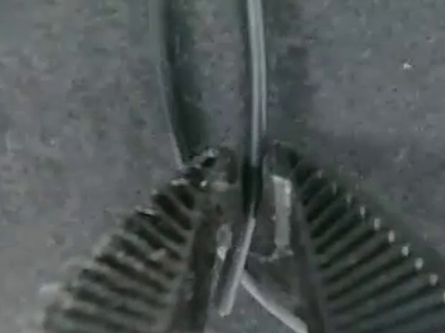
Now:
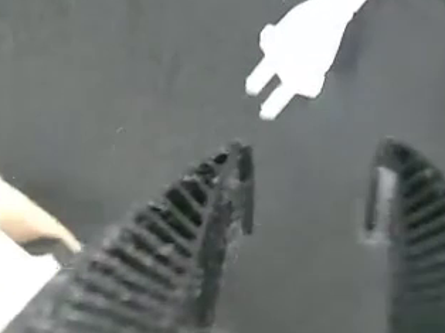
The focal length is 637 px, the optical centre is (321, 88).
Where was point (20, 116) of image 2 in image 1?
out of view
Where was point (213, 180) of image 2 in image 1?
on the gripper
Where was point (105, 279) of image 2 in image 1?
on the gripper
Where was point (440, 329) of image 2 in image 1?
on the gripper
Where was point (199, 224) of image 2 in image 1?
on the gripper
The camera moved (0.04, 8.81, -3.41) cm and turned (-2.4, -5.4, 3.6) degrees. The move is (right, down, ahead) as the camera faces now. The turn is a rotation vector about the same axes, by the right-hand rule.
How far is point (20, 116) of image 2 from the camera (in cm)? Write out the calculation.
In image 1: out of view, so can't triangulate
Depth by eye ≈ 21.7 cm
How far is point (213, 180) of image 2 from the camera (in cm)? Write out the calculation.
In image 1: it moves with the camera, so can't triangulate
Depth by eye ≈ 11.5 cm
